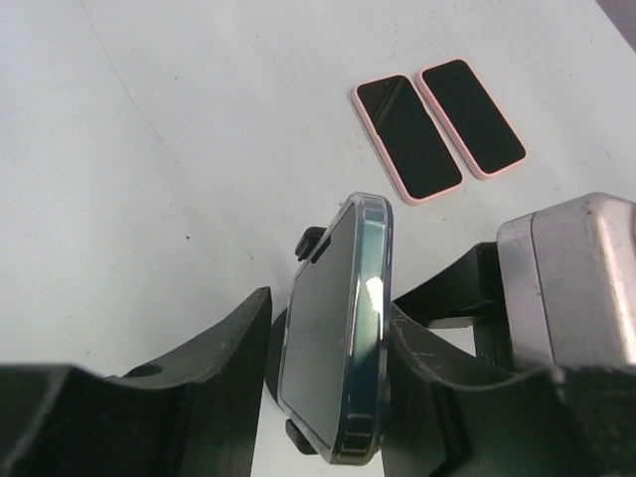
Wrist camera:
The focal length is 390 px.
Q: If the phone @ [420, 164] were pushed sideways toward the image's nearest edge, would it go right or left?
A: right
Q: To move the phone away from the middle of the image, do I slide it right or left?
A: right
